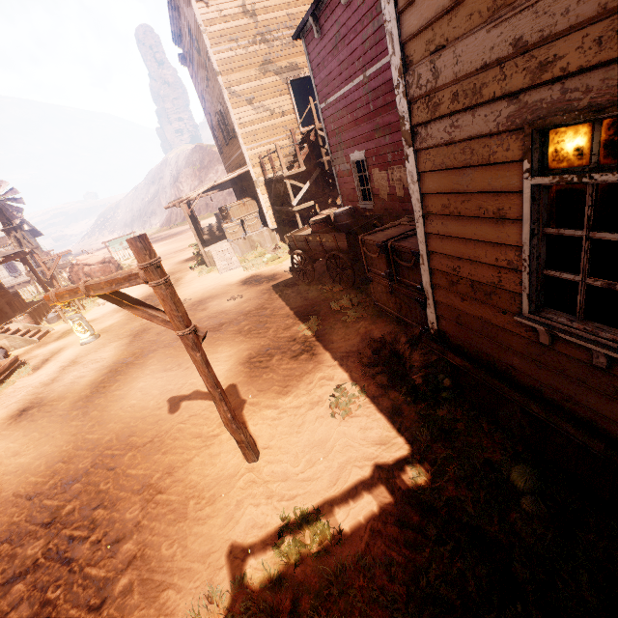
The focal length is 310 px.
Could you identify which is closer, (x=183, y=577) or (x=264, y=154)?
(x=183, y=577)

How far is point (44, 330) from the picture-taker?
14453mm

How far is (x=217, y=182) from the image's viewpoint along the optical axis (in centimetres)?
1545

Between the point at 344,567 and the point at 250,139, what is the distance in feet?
55.0

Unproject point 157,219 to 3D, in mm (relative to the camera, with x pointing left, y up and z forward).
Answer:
(32523, 19223, 66500)

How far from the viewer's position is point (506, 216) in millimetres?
2459

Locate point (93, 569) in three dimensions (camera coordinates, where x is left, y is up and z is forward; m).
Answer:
(2.61, -3.15, 3.74)

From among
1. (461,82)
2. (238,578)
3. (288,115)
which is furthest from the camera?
(288,115)

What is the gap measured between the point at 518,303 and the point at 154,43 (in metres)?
106

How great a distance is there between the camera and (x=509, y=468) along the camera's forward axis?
3.31m

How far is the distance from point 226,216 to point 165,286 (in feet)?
47.3

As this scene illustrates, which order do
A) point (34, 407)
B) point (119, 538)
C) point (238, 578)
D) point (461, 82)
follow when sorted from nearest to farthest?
point (461, 82), point (238, 578), point (119, 538), point (34, 407)

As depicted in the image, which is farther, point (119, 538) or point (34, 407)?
point (34, 407)

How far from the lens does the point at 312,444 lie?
4.48 meters

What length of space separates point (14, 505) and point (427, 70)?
8.32 meters

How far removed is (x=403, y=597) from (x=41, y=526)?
5.20m

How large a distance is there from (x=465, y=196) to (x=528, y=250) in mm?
744

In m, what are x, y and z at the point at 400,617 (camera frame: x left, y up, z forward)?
(-0.75, -2.53, 2.53)

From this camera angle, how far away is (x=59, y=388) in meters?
8.70

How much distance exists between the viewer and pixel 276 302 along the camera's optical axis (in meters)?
9.68

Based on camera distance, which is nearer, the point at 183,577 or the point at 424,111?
the point at 424,111

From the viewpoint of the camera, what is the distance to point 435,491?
10.9ft

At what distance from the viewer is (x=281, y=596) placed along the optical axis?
298cm
